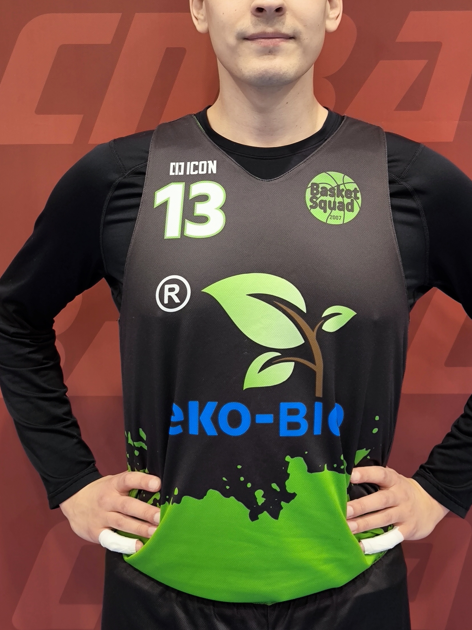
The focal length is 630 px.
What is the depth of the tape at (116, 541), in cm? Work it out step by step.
Opposite edges: (98, 535), (136, 549)
Real size ~ 5.7 cm
Size in pixels = sqrt((136 - 98)**2 + (549 - 535)**2) = 40 px
Depth = focal length * real size / size in pixels = 630 * 5.7 / 40 = 89.8 cm
